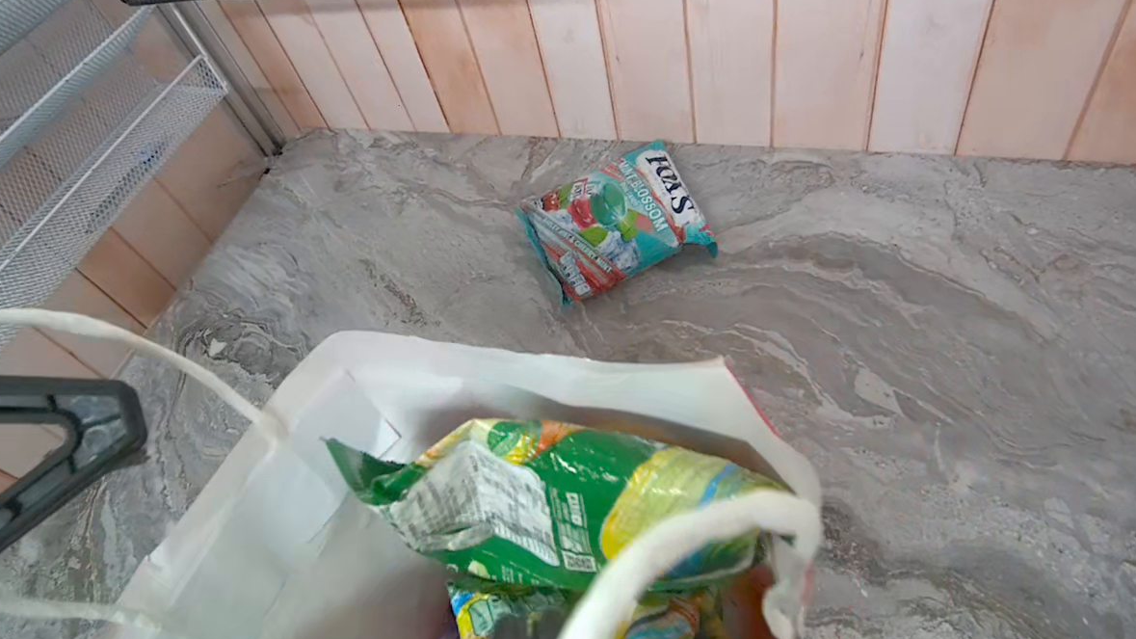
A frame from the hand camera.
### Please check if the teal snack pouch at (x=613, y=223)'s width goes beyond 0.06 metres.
yes

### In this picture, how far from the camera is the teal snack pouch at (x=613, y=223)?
543 millimetres

